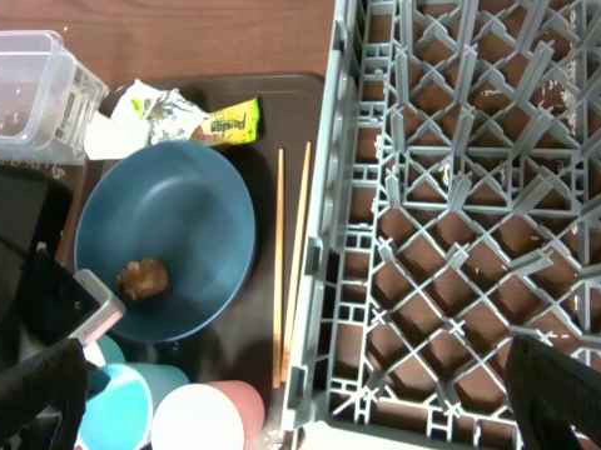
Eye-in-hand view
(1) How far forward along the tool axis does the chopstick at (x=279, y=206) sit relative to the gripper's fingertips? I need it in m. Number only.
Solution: 0.318
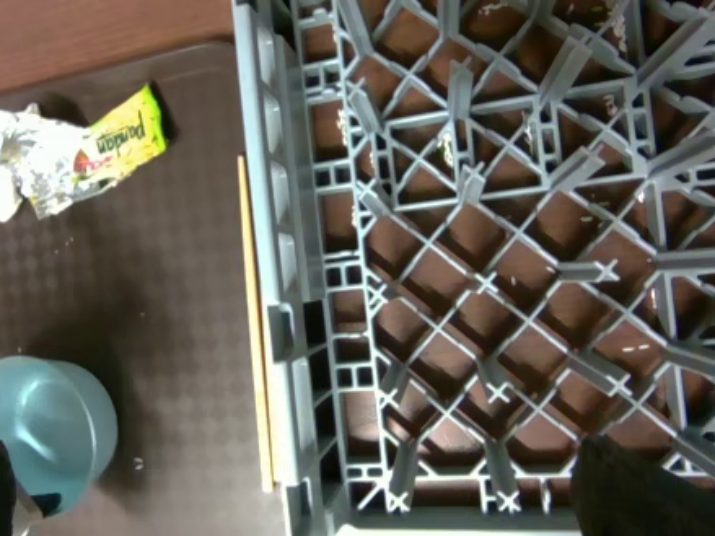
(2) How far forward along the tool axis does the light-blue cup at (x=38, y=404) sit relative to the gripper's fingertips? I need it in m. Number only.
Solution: 0.268
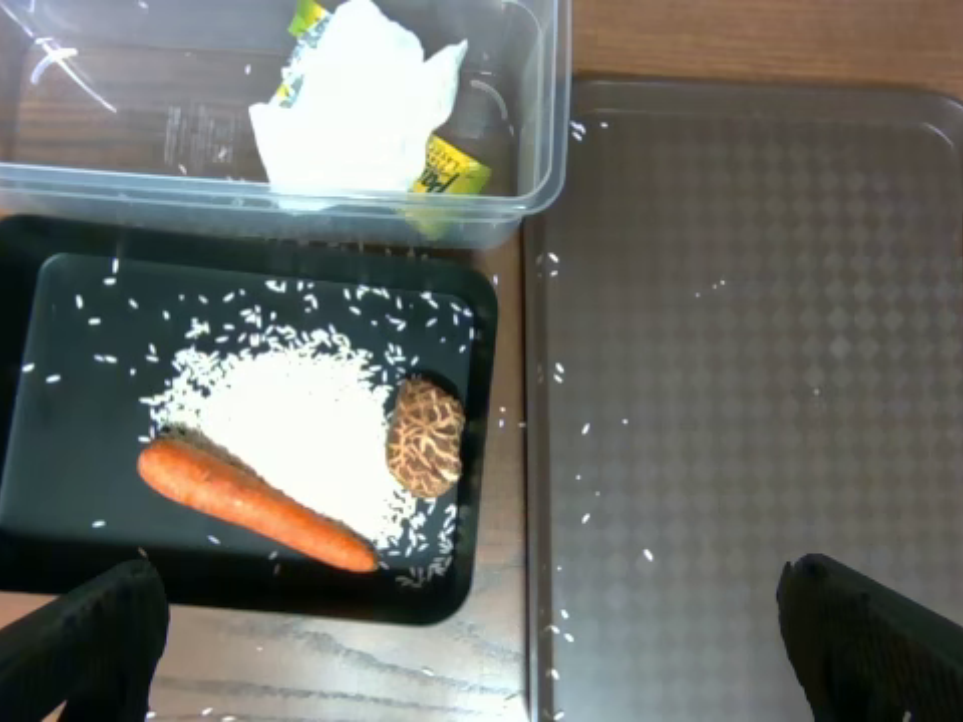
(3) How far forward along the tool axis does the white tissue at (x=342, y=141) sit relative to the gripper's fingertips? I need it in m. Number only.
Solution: 0.287
